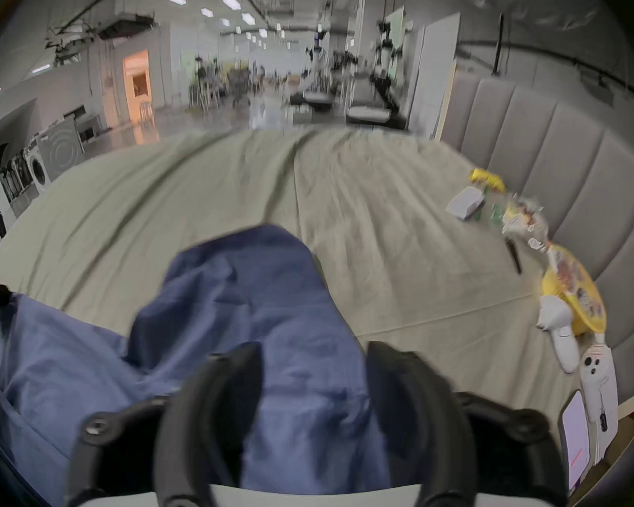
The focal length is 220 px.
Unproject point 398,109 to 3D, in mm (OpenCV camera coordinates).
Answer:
(991, -1733, 2132)

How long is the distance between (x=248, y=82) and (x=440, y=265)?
517.6 cm

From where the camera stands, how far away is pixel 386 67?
5.509 feet

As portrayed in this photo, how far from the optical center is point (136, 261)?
22.7 centimetres

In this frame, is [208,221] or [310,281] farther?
[208,221]

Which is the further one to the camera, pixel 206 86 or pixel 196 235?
pixel 206 86

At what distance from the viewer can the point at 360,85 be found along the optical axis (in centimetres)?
334.8

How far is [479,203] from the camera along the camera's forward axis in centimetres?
38.0

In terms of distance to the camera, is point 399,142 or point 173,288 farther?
point 399,142

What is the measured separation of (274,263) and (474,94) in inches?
33.97

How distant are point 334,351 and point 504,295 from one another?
0.256 metres

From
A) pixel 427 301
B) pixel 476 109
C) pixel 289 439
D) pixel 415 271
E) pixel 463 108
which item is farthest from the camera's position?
pixel 463 108

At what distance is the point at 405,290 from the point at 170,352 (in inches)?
10.17

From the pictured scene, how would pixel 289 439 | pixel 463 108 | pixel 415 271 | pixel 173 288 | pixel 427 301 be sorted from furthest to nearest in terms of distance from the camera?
pixel 463 108, pixel 415 271, pixel 427 301, pixel 173 288, pixel 289 439

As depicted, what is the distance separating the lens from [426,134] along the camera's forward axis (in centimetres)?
215.2

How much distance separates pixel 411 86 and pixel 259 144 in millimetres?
3206

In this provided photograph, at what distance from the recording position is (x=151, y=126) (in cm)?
333.5

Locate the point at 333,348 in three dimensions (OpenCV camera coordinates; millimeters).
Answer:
(14, 83, 179)

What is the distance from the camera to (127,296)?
0.190 metres

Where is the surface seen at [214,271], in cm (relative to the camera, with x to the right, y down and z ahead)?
(-11.2, 1.9, 22.0)

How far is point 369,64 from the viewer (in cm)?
169.9

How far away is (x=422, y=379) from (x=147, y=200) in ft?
1.556

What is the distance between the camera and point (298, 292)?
0.217m
